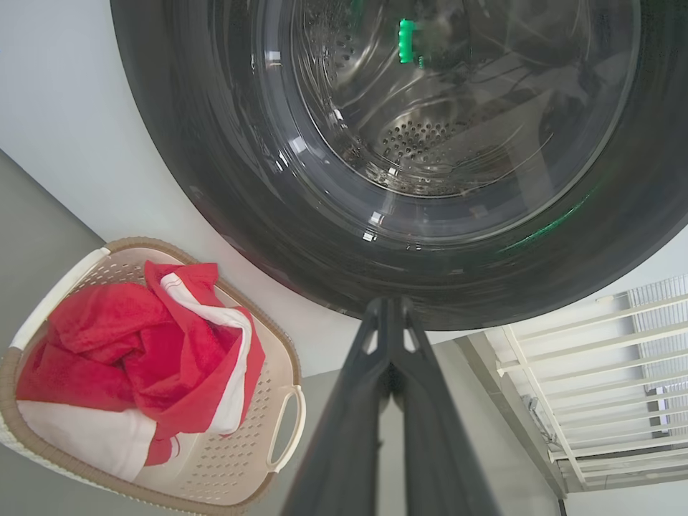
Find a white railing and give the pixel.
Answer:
(608, 343)

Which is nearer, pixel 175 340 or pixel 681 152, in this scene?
pixel 681 152

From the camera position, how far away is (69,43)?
310 millimetres

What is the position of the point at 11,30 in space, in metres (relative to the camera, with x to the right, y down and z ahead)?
(-0.289, -0.198, 0.315)

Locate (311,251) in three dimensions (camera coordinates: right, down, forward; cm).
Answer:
(-3.1, -0.7, 35.5)

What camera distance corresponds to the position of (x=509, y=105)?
291mm

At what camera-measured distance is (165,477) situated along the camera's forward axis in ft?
1.361

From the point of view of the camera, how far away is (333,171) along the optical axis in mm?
355

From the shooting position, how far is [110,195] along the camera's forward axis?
41.0cm

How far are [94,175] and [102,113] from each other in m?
0.078

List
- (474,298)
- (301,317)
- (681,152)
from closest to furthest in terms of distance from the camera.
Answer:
(681,152)
(474,298)
(301,317)

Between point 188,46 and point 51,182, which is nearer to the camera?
point 188,46

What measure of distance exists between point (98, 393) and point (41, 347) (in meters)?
0.069

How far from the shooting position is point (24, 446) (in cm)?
27.0

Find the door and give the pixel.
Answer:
[233,186]

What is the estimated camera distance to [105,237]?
45.4cm

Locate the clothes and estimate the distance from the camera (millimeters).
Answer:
(125, 350), 362 millimeters

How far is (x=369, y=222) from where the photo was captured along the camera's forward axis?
0.359m

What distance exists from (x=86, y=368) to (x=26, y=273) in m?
0.145

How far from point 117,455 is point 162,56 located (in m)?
0.339
